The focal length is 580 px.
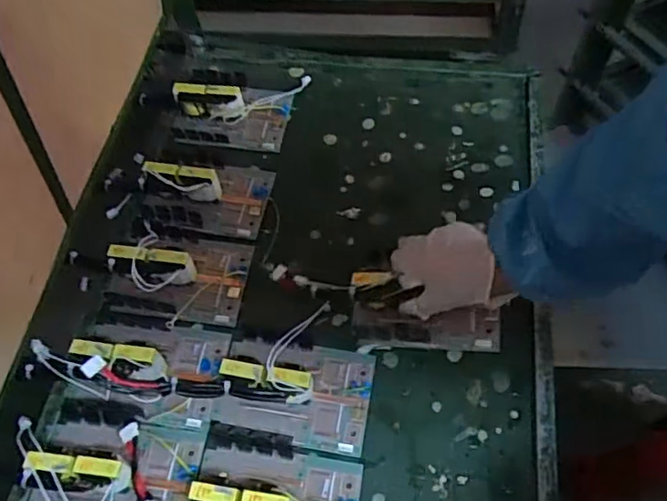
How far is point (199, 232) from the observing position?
29.61 inches

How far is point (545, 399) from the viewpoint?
0.613 m

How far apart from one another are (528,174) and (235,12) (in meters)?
0.792

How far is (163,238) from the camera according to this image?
739mm

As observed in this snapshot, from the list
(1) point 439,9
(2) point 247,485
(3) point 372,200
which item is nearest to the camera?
(2) point 247,485

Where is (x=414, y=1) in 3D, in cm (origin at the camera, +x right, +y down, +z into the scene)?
(16.5, -50.7, 118.7)

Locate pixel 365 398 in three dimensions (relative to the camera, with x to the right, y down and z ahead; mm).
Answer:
(35, 161, 635)

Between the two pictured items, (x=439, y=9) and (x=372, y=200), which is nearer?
(x=372, y=200)

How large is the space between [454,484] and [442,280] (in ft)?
0.679

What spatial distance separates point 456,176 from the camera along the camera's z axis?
77.6 cm

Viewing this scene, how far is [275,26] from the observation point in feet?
4.210

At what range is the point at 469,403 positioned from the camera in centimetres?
63.0

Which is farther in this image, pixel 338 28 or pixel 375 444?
pixel 338 28

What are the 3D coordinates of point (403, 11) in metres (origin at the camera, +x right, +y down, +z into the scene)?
(0.147, -0.501, 1.222)

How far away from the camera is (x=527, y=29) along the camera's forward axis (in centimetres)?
118.9

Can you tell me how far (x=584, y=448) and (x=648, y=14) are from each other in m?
0.663

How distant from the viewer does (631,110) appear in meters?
0.412

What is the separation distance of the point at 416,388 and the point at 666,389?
0.551 metres

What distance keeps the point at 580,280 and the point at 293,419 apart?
1.070 feet

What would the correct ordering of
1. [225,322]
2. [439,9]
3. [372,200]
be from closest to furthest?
1. [225,322]
2. [372,200]
3. [439,9]

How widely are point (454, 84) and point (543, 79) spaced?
133mm

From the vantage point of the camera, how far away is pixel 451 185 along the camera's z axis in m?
0.771
